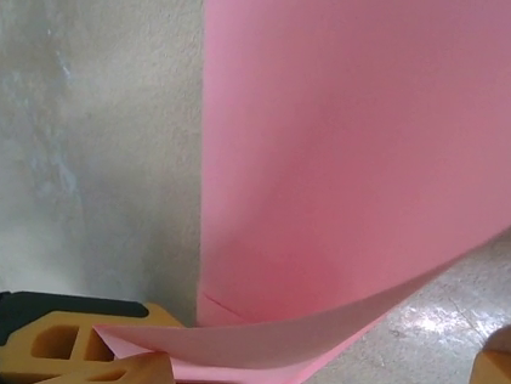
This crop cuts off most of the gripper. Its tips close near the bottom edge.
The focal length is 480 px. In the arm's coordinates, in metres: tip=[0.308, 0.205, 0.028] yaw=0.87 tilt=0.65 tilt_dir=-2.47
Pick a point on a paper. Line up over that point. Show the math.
Paper: at (415, 77)
Going straight down, the gripper lands at: (368, 334)
Error right in the picture: about 0.009 m
Error up in the picture: about 0.056 m
Picture right, in the arm's axes = (cos(yaw), sin(yaw)) = (cos(0.87), sin(0.87)) = (0.645, 0.764)
Picture up, in the arm's axes = (-sin(yaw), cos(yaw)) = (-0.764, 0.645)
Move = error right * picture right + error up * picture up = 0.009 * (0.645, 0.764) + 0.056 * (-0.764, 0.645) = (-0.037, 0.043) m
Target = tip + move = (0.308, 0.205) + (-0.037, 0.043) = (0.271, 0.248) m
Distance to move = sqrt((-0.037)^2 + 0.043^2) = 0.057 m
Lined up to begin with (within 0.02 m)? 0.057 >= 0.02, so no
